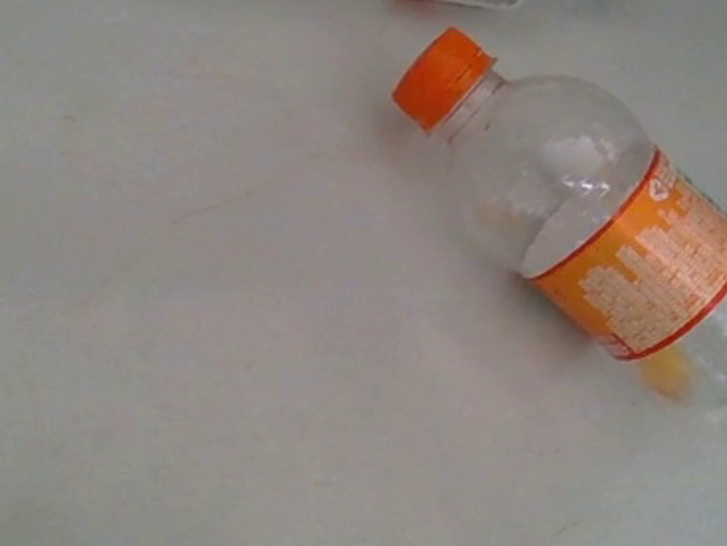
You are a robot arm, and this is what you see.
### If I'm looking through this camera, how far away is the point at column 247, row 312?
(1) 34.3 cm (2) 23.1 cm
2

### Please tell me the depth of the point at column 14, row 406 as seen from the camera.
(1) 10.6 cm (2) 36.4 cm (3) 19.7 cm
3

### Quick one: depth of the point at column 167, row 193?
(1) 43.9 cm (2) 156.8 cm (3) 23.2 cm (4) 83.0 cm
3

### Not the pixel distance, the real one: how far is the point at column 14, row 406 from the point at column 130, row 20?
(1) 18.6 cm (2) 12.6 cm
2

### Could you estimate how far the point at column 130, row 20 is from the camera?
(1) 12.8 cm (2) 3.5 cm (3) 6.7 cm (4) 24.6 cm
4

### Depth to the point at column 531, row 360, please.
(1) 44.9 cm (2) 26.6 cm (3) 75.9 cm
2

